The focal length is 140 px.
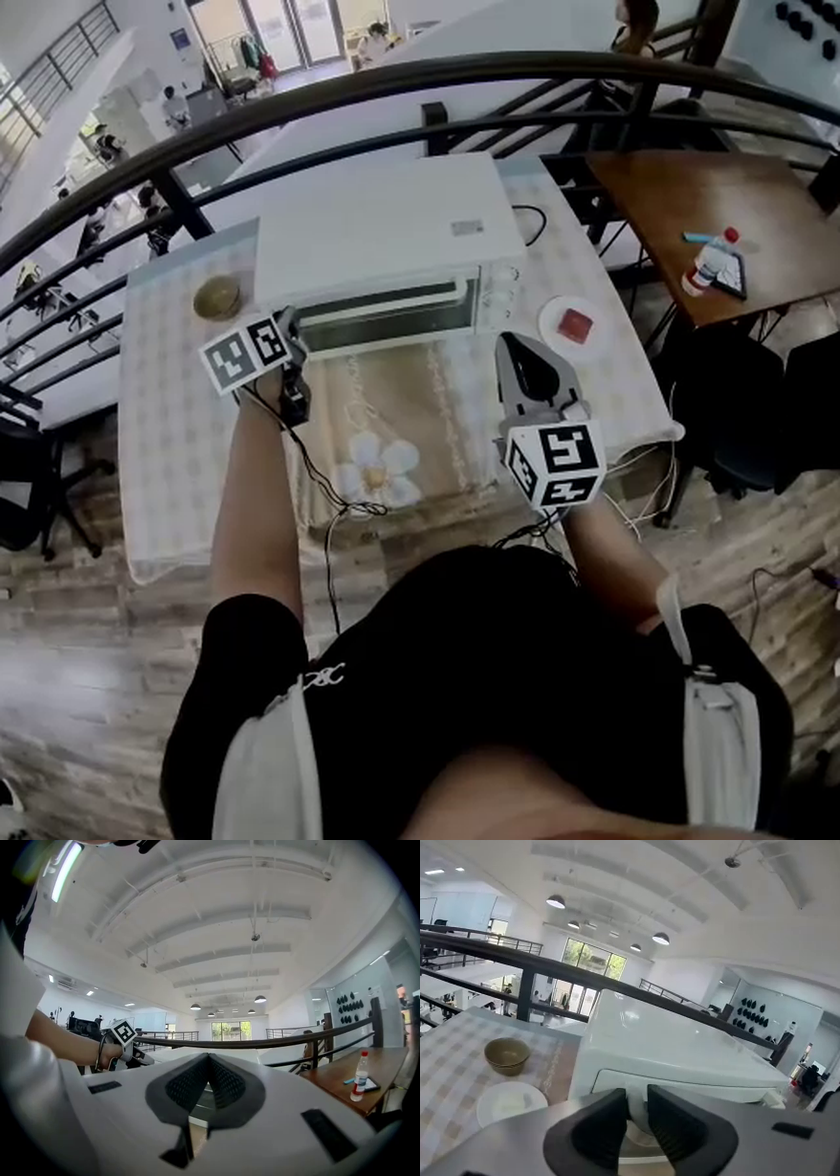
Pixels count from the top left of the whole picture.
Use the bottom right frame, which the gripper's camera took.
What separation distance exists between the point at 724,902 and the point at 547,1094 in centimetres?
440.5

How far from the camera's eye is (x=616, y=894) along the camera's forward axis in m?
3.81

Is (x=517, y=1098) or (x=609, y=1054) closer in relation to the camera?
(x=609, y=1054)

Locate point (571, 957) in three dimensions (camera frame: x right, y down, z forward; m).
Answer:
(-2.644, -2.314, 6.140)

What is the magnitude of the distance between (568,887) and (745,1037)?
577.0cm

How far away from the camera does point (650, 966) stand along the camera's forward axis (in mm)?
6621

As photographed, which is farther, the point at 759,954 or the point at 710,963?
the point at 710,963

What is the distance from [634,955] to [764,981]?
513.3 cm

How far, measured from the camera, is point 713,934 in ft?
11.77

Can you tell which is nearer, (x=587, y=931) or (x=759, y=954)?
(x=759, y=954)

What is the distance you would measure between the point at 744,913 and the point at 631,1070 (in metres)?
4.41

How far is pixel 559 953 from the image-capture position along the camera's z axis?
6.01 metres

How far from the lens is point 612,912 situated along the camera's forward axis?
4727 mm

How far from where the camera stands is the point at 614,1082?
0.365ft

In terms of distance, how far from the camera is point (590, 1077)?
0.11 meters

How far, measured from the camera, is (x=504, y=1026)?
0.44m

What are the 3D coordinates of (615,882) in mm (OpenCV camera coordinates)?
(-411, -3503, 3314)
